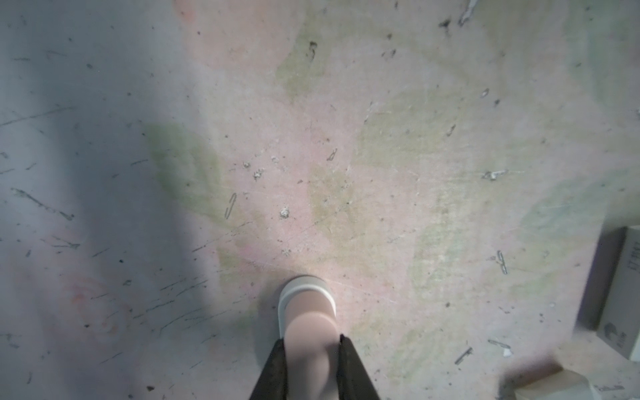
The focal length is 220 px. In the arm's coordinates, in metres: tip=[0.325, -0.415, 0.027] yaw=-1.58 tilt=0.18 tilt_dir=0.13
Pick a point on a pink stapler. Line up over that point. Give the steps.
Pink stapler: pixel (307, 304)
Going straight down, the gripper lands at: (310, 347)
Error right in the image ≈ 0.000 m
Error up in the image ≈ 0.018 m
Image right, in the arm's axes = (cos(yaw), sin(yaw)) = (cos(-1.58), sin(-1.58)) = (-0.009, -1.000)
Image up, in the arm's axes = (-sin(yaw), cos(yaw)) = (1.000, -0.009)
Move = error right × image right + error up × image up = 0.000 × (-0.009, -1.000) + 0.018 × (1.000, -0.009) = (0.018, 0.000) m
Goal = tip + move = (0.325, -0.415) + (0.018, 0.000) = (0.343, -0.415) m
Distance to move = √(0.018² + 0.000²) = 0.018 m
Lined up already (within 0.02 m)? 0.018 < 0.02, so yes
